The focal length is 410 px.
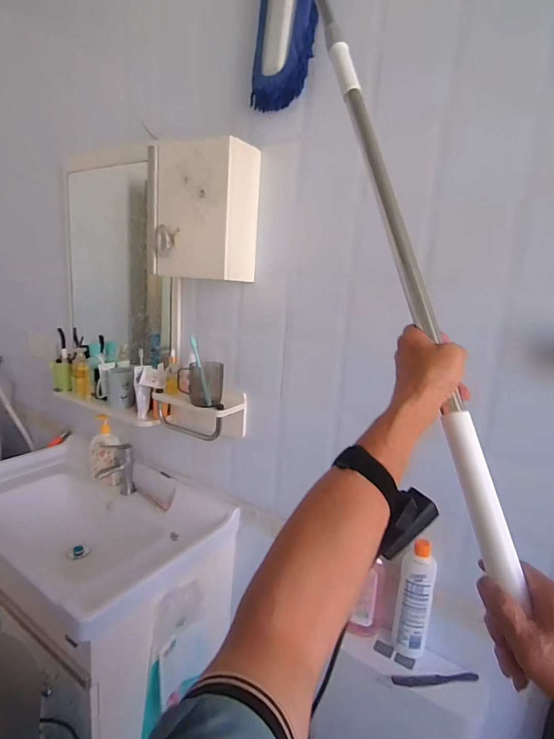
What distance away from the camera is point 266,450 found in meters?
1.039

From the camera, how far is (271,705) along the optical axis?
0.245 metres

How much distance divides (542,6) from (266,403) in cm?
88.2

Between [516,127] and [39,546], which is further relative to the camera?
[39,546]

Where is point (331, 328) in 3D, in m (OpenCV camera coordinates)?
(0.119, -0.092, 0.897)

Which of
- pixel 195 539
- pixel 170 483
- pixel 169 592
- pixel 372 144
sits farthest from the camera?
pixel 170 483

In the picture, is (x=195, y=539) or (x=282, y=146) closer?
(x=282, y=146)

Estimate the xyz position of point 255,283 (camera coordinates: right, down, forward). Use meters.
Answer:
(-0.053, -0.209, 0.986)

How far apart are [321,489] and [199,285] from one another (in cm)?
82.6

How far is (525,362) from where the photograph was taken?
0.722 m

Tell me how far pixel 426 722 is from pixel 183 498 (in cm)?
75.9

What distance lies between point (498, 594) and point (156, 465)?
1.105m

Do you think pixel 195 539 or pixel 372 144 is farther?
pixel 195 539

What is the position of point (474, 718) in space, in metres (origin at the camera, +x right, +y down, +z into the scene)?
(0.375, 0.662, 0.771)

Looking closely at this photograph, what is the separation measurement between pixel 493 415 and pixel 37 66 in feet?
5.646

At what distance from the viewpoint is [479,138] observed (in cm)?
71.3

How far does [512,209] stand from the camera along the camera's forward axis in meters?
0.708

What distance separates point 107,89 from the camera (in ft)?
3.929

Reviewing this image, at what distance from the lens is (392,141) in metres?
0.767

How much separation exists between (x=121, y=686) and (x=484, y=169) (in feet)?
4.024

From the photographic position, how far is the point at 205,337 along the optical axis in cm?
108.6

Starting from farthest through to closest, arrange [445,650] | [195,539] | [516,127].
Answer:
1. [195,539]
2. [445,650]
3. [516,127]

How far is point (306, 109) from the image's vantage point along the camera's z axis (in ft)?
2.801
